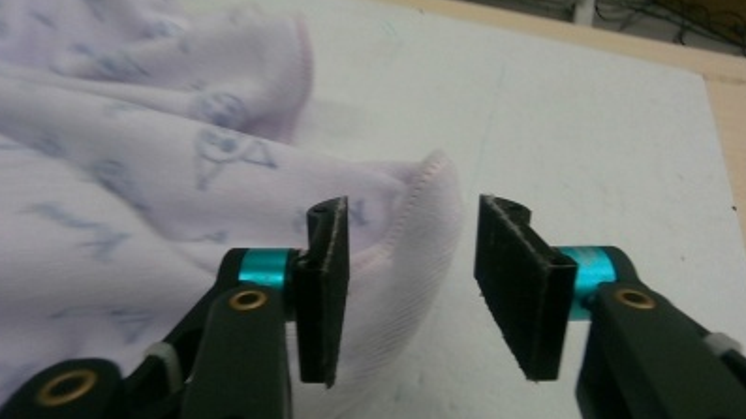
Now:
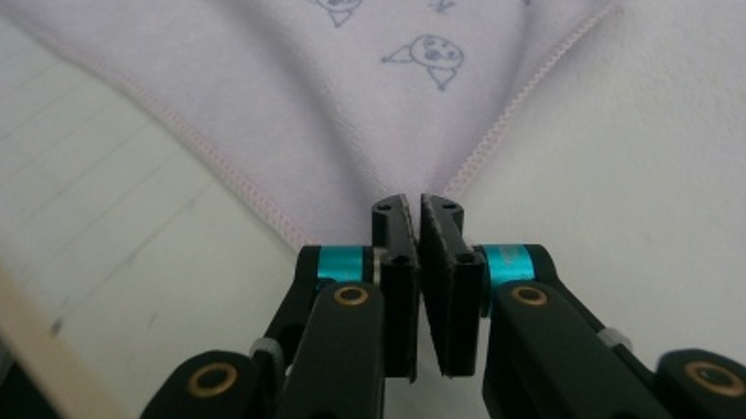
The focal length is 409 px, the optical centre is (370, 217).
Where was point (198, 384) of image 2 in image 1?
on the gripper
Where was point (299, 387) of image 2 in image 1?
on the gripper
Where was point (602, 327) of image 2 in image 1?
on the gripper
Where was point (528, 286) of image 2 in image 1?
on the gripper
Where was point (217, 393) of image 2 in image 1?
on the gripper
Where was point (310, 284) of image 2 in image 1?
on the gripper
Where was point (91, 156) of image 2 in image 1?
out of view
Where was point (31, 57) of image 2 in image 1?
out of view
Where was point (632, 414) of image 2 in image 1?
on the gripper
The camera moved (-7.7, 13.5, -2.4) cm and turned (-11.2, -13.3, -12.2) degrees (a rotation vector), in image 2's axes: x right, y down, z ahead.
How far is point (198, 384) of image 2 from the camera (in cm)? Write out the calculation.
Match in image 1: it moves with the camera, so can't triangulate
Depth by eye ≈ 5.4 cm
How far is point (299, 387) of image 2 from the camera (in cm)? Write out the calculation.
Match in image 1: it moves with the camera, so can't triangulate
Depth by eye ≈ 5.1 cm
